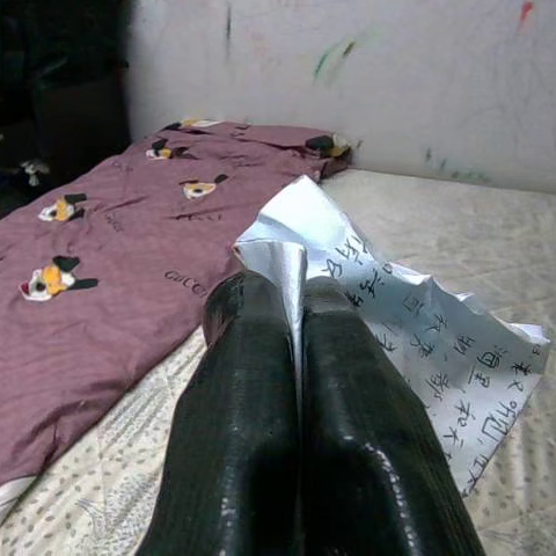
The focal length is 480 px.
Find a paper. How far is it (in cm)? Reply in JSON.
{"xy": [474, 365], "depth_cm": 10.4}
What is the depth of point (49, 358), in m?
0.655
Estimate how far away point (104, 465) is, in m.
0.530
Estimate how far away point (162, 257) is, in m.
0.882
